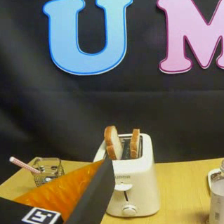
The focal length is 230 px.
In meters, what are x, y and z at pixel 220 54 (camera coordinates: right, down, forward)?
(0.360, -0.217, 0.686)

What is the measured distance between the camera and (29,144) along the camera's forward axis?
82.0cm

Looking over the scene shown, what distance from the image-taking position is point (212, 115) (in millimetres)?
742

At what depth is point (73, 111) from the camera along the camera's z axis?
762 millimetres

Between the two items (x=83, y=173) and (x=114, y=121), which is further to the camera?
(x=114, y=121)

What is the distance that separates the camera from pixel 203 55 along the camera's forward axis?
2.257 ft

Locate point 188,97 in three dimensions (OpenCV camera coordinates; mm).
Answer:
(251, -52, 727)

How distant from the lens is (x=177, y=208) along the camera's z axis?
18.20 inches

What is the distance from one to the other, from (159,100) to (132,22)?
30.3 centimetres

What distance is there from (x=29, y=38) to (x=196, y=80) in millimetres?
590

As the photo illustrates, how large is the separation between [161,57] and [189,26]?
152mm

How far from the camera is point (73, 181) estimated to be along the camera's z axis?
12.9 cm

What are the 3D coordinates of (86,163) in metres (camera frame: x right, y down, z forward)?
(-0.098, 0.206, 0.790)

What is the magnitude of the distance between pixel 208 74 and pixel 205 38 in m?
0.141

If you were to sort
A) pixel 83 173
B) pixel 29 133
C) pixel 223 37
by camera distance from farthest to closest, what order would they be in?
pixel 29 133
pixel 223 37
pixel 83 173

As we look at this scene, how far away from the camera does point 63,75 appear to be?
73.7cm

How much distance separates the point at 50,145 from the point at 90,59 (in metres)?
0.377

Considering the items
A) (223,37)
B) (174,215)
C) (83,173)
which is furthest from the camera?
(223,37)

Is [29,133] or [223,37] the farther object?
[29,133]

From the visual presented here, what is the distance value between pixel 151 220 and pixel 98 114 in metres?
0.427

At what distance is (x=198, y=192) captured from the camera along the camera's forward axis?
50.6cm

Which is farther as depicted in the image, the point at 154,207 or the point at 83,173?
the point at 154,207

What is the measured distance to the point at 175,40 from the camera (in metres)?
0.680
